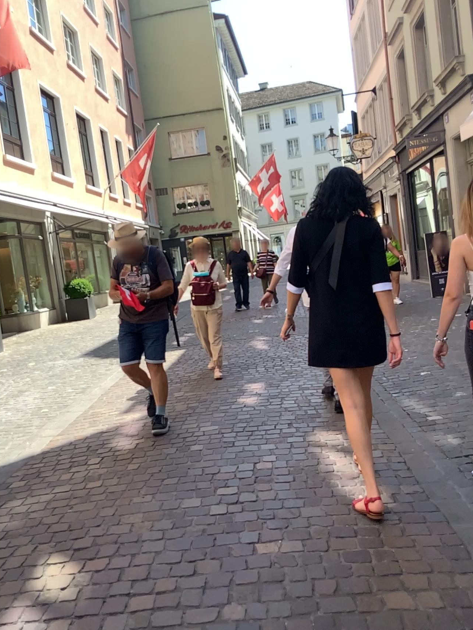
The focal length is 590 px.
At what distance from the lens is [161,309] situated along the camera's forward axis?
180 inches

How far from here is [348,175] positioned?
9.47 feet

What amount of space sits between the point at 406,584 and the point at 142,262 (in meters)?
2.94

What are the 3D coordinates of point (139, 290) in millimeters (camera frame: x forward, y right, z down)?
(4331, -715, -180)

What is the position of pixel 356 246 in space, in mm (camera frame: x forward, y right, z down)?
(2853, 585, -333)

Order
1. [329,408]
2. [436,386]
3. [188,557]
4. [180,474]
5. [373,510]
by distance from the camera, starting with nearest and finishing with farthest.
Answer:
[188,557]
[373,510]
[180,474]
[329,408]
[436,386]

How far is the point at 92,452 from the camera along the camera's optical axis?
4.18 m

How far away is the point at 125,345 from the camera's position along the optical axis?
446cm

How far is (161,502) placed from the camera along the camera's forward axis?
10.4ft

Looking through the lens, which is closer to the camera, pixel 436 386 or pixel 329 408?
pixel 329 408

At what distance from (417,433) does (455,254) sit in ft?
5.07

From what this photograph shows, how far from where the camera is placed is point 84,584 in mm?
2438

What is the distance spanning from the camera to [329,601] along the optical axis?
215 centimetres

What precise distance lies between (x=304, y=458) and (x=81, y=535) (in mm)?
1387

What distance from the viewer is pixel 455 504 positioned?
2.85 meters

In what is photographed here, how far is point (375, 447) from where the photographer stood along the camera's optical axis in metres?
3.68

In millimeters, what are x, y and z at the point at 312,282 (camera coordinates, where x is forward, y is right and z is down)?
(2928, 380, -163)

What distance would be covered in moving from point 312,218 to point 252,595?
5.78ft

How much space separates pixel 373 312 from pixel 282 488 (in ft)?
3.57

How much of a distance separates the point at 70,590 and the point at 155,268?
2.52 m

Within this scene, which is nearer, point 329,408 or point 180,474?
point 180,474

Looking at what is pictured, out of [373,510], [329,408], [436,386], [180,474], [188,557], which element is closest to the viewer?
[188,557]
